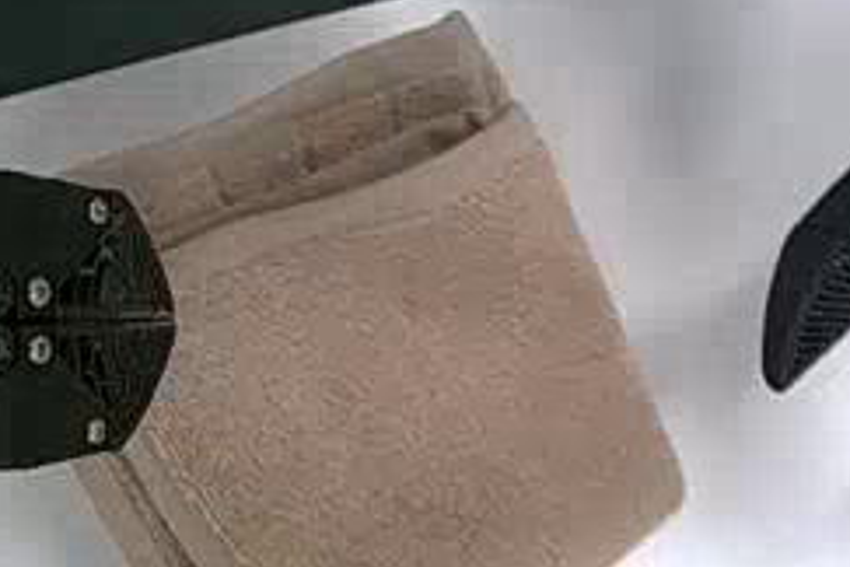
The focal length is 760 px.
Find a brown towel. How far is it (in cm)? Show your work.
Position in the image: (397, 467)
Edges: (99, 510), (605, 296)
Size in pixels = √((605 − 99)² + (510 − 296)²) = 549 px
Physical size ≈ 17.5 cm
Depth = focal length × physical size ÷ size in pixels = 760 × 17.5 ÷ 549 = 24.2 cm
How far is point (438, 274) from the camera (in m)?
0.25
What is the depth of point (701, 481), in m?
0.34
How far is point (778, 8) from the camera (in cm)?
37.6
